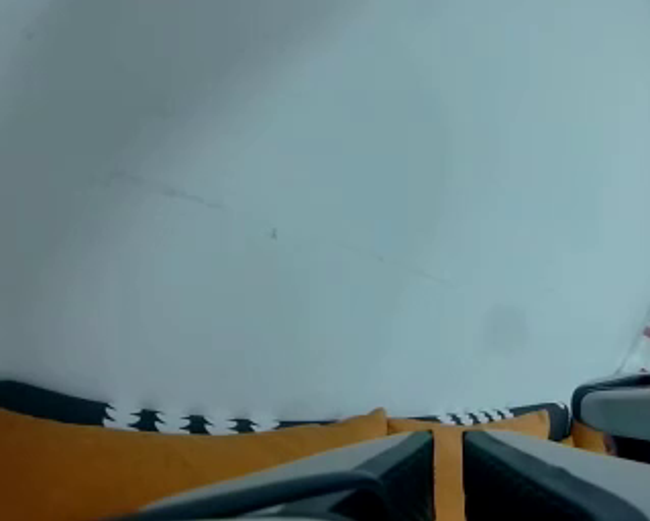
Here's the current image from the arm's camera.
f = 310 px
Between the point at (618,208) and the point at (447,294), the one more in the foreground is the point at (447,294).
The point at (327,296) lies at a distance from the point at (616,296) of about 109.7 cm.
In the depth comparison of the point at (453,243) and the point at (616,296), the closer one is the point at (453,243).
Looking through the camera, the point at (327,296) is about 43.8 cm away.
